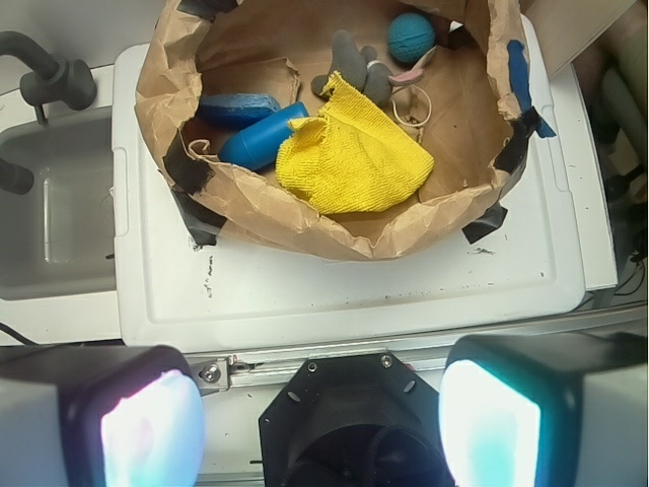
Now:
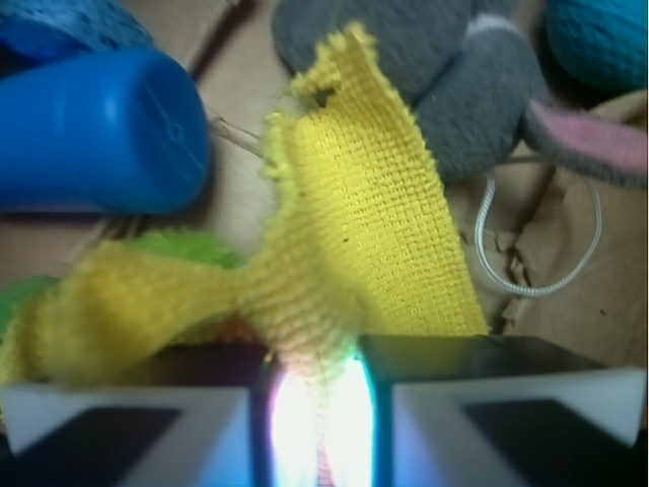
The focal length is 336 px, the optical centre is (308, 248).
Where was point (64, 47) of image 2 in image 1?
[268, 111]
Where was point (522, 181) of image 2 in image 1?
[403, 97]
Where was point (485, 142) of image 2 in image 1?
[383, 90]
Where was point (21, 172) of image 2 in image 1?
[279, 141]
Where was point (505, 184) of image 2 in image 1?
[398, 100]
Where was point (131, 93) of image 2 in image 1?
[304, 110]
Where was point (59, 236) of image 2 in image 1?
[271, 176]
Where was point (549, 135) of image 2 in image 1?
[395, 81]
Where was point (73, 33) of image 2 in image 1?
[269, 107]
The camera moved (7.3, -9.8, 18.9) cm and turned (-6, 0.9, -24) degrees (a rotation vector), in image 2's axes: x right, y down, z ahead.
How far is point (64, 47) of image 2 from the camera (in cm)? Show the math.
In image 1: (268, 111)
Lens distortion: too large to triangulate
Depth by eye ≈ 7.0 cm
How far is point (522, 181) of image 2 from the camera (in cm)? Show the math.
In image 1: (403, 97)
Lens distortion: too large to triangulate
Depth by eye ≈ 9.2 cm
